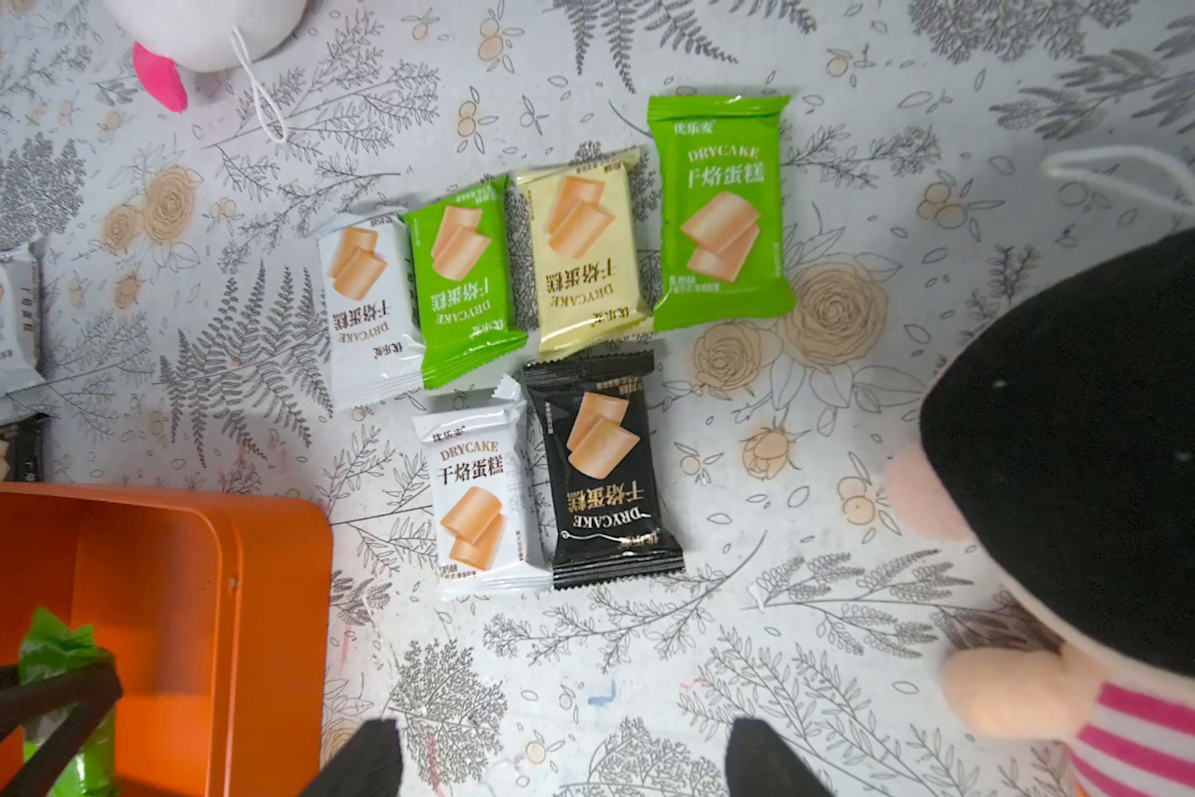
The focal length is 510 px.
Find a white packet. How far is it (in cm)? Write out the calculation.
Location: (487, 526)
Opposite edges: (434, 497), (528, 483)
Span in the image = √((528 − 434)² + (497 − 483)²) = 95 px
Physical span ≈ 4.3 cm
Distance from the camera = focal length × physical span ÷ span in the image = 510 × 4.3 ÷ 95 = 23.1 cm
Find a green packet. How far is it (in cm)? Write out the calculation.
Location: (724, 276)
Opposite edges: (718, 96), (725, 317)
Span in the image = √((725 − 718)² + (317 − 96)²) = 221 px
Physical span ≈ 8.1 cm
Distance from the camera = focal length × physical span ÷ span in the image = 510 × 8.1 ÷ 221 = 18.7 cm
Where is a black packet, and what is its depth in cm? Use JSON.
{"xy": [613, 539], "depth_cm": 20.3}
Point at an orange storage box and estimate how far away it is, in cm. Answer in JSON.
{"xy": [198, 577], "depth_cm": 27.8}
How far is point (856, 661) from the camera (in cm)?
19.0
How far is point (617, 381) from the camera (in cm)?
20.2
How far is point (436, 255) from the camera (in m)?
0.23
